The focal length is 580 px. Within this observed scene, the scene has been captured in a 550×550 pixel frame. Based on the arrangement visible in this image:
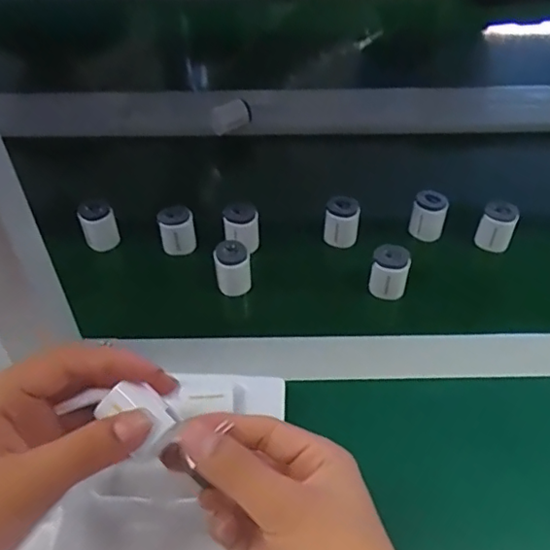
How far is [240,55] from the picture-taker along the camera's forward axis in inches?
45.05

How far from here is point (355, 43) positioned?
1.049 metres

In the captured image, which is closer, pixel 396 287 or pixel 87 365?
pixel 87 365

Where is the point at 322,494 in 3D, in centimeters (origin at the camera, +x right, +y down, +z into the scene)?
(2.3, 10.7, 28.2)

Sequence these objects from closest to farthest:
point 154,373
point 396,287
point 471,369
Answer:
1. point 154,373
2. point 471,369
3. point 396,287

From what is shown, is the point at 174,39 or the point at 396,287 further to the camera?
the point at 174,39

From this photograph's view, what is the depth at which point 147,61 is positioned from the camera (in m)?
1.038

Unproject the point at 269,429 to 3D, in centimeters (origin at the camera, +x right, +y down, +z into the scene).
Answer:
(-0.3, 8.5, 31.8)

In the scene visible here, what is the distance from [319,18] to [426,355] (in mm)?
761

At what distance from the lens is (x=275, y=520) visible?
0.267m

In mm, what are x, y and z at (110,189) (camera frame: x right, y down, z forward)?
(-210, -108, 748)

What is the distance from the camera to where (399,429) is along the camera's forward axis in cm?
40.6

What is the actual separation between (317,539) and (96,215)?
1.170ft

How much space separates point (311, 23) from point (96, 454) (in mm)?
936

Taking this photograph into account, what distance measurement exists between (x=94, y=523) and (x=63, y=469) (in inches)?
4.16

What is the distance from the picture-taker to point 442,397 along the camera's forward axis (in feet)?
1.396

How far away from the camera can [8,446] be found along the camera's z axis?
27.0 cm

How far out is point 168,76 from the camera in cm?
107.5

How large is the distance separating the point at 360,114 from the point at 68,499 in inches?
23.90

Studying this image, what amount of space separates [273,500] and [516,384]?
0.810 ft

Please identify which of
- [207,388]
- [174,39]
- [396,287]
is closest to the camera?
[207,388]

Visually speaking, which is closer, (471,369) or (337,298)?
(471,369)

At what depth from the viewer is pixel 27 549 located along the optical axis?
33.3 centimetres
